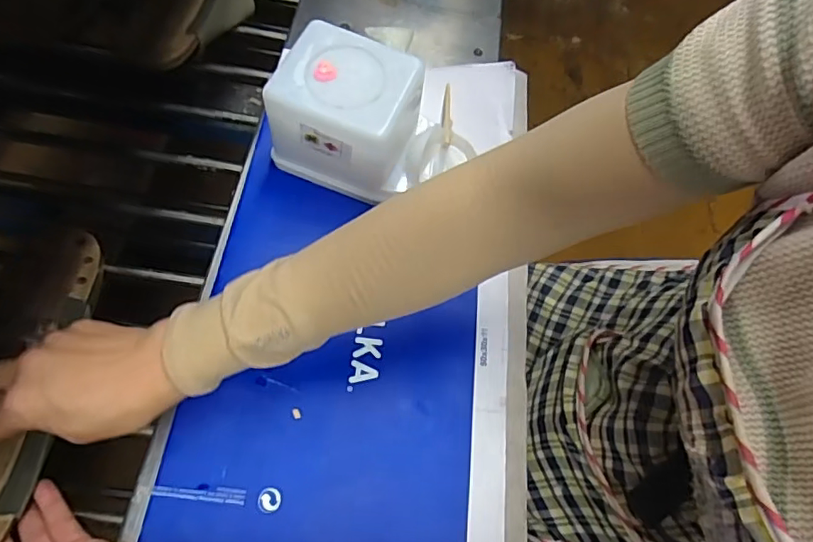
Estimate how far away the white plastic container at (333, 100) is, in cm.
48.2
